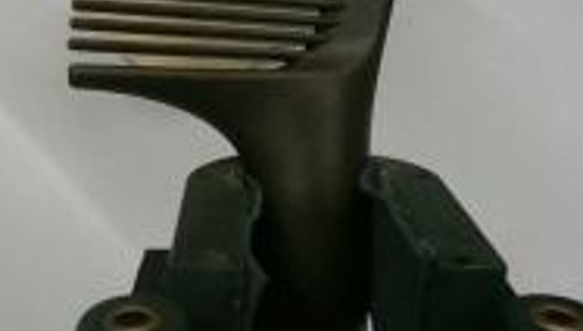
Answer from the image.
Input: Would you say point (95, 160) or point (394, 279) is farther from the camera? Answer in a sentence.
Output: Between point (95, 160) and point (394, 279), the more distant from the lens is point (95, 160).
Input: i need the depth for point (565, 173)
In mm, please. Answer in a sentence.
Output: The picture puts point (565, 173) at a depth of 251 mm.
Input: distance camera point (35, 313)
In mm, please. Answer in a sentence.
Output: Point (35, 313) is at a depth of 206 mm.
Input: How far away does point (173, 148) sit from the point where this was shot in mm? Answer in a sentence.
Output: From the look of it, point (173, 148) is 244 mm from the camera.
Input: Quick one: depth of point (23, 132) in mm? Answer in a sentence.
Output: The range from the camera to point (23, 132) is 243 mm.
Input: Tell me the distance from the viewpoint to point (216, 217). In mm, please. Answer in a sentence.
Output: The range from the camera to point (216, 217) is 85 mm.
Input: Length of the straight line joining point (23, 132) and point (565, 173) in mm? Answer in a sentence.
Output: Taking depth into account, point (23, 132) and point (565, 173) are 198 mm apart.
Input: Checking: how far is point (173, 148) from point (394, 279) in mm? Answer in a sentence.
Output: The distance from point (173, 148) to point (394, 279) is 169 mm.
